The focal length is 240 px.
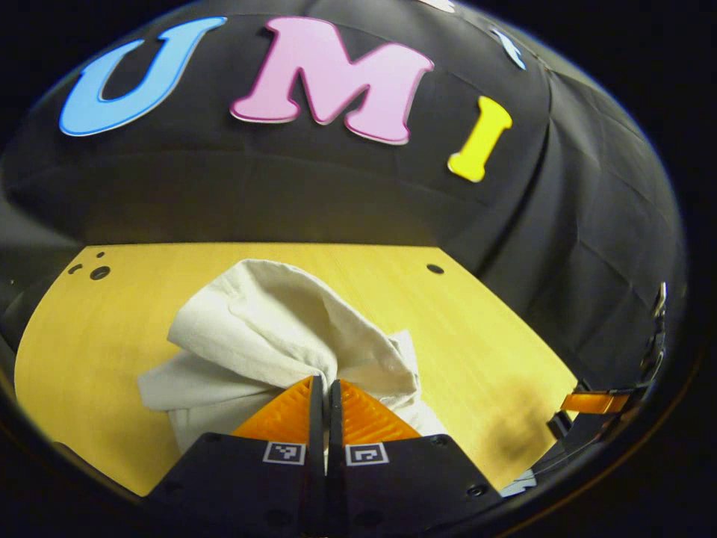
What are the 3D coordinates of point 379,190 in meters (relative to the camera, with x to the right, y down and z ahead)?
(0.048, -0.193, 0.497)

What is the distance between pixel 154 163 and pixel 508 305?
1.004m

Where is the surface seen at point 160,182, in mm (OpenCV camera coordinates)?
(-387, -203, 324)

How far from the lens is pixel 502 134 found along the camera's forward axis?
1.339 ft

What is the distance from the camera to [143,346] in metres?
0.214

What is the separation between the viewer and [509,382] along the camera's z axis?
1.118 feet

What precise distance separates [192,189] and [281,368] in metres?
0.451

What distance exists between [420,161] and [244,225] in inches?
16.52

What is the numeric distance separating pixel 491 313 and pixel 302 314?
0.537 m

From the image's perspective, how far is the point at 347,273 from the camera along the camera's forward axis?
0.517 meters

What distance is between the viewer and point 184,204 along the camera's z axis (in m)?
0.389

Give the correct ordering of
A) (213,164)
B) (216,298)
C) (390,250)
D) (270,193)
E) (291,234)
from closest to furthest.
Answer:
(216,298) → (213,164) → (270,193) → (291,234) → (390,250)

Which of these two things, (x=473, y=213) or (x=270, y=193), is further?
(x=473, y=213)

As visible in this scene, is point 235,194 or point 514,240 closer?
point 235,194

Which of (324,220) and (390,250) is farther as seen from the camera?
(390,250)

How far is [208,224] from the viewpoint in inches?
17.75

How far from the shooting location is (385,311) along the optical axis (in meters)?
0.442

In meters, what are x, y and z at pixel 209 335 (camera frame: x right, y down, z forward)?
(-0.084, 0.043, 0.112)

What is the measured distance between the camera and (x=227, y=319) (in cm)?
12.2

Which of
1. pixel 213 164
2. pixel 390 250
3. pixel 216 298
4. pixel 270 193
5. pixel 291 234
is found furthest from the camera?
pixel 390 250

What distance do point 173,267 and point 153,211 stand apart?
16.1 centimetres

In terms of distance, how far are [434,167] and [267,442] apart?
56.8 cm

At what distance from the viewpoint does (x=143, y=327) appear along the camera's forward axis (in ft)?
0.787
